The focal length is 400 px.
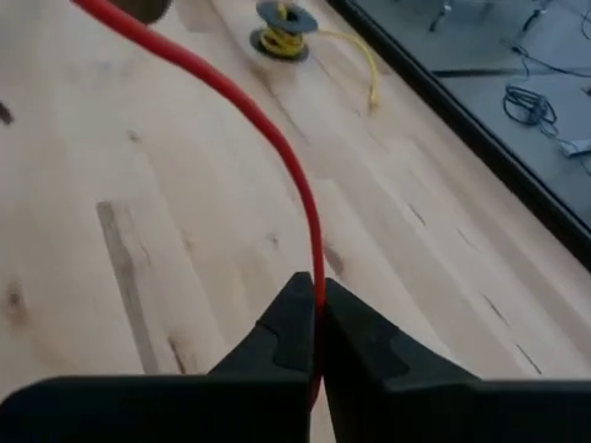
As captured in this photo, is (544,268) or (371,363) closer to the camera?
(371,363)

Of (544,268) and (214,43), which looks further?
(214,43)

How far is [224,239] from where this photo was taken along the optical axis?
261 mm

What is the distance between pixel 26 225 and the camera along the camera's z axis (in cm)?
22.5

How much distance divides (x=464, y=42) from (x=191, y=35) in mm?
2847

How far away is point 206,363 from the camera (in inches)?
8.19

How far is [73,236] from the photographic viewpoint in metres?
0.23

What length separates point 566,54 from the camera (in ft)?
10.19

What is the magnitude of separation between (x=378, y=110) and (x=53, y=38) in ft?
1.02

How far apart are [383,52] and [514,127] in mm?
2009

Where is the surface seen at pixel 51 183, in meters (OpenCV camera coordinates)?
(-0.157, -0.024, 0.248)

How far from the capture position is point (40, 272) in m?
0.21

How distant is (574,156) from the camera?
7.073 ft

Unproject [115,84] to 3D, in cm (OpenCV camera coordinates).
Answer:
(-15.0, -11.4, 32.4)

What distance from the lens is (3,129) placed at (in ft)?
0.86

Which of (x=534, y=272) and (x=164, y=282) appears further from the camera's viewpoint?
(x=534, y=272)

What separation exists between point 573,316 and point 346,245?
184 mm
